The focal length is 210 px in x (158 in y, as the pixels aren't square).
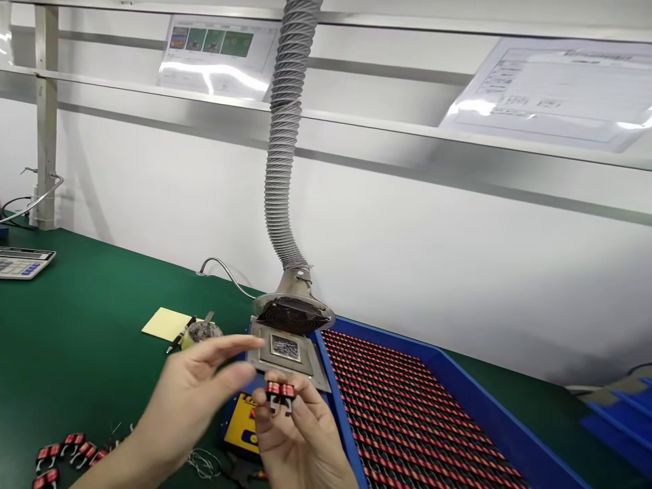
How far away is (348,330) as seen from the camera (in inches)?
29.61

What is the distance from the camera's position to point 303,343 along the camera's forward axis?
0.47 meters

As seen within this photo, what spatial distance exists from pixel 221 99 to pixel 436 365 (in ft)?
3.81

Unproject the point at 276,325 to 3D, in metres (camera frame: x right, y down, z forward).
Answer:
(-0.103, 0.246, 0.494)

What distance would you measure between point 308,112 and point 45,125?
0.86 metres

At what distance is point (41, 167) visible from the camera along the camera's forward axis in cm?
42.1

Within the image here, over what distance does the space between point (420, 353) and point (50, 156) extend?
1507 millimetres

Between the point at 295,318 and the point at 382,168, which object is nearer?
the point at 295,318

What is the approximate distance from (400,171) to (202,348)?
75.3 cm

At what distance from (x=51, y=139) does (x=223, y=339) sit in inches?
41.01

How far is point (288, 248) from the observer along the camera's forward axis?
64.9cm

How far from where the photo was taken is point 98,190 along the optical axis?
584 mm

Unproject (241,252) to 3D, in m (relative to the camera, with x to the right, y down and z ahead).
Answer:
(-0.306, 0.042, 0.800)

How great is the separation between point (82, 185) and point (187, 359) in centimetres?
105.8

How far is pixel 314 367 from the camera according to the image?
42.4 centimetres

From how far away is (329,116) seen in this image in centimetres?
60.4

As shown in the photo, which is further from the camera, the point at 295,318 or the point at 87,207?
the point at 87,207

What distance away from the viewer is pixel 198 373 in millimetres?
160

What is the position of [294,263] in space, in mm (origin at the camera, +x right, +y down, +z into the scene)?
(-82, 72, 638)

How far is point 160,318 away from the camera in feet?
1.34
